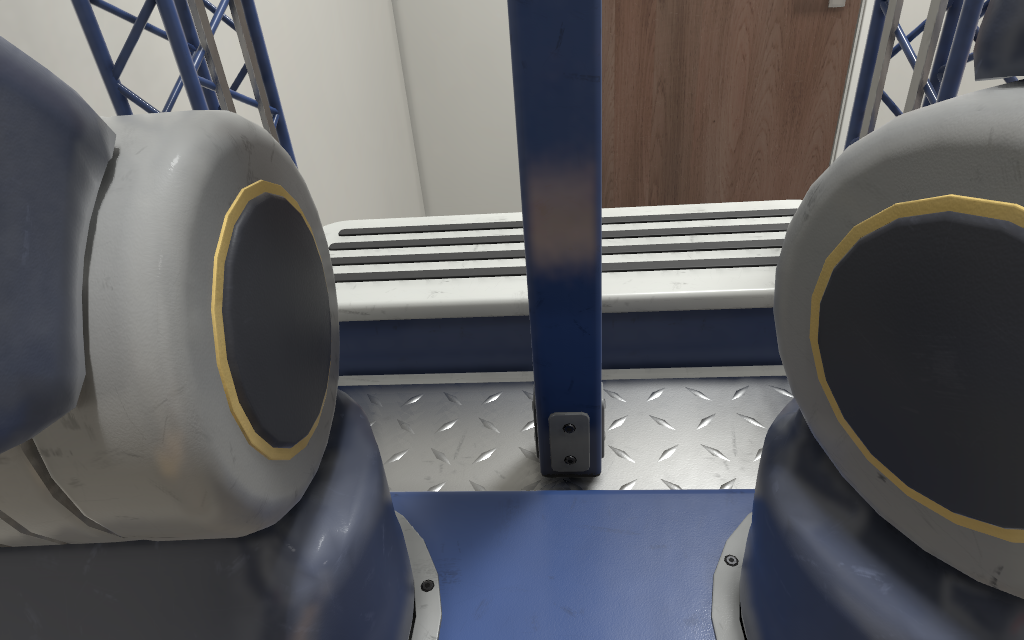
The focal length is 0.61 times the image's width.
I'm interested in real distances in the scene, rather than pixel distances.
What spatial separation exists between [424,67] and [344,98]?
0.558 metres

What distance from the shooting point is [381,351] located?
0.470 metres

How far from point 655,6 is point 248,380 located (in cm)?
181.8

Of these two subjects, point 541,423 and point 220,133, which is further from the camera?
point 541,423

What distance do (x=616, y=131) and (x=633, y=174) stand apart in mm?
145

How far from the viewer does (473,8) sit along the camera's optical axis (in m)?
1.720

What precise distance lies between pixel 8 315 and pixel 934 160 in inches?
6.81

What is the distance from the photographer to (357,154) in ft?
4.583

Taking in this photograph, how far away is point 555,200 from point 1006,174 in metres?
0.180

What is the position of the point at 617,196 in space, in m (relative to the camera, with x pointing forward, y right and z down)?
(1.984, 0.330, -0.386)

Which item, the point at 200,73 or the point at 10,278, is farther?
the point at 200,73

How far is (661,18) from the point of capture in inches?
67.24

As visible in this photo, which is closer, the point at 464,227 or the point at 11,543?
the point at 11,543

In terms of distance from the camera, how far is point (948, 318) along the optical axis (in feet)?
0.436

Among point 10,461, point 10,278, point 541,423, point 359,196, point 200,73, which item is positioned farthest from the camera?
point 359,196

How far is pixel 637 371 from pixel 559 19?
272 mm

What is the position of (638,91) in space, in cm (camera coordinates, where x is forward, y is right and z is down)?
(181.2, 36.2, -65.3)

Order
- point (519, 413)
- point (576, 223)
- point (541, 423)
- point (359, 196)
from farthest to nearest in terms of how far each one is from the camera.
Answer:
point (359, 196) > point (519, 413) > point (541, 423) > point (576, 223)

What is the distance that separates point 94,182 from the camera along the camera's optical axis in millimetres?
126

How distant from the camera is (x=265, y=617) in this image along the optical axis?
0.183 metres

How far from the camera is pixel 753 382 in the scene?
1.425ft

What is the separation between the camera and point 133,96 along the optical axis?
40.7cm

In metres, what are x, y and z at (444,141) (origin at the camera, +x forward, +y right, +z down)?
(1.920, -0.204, -0.541)
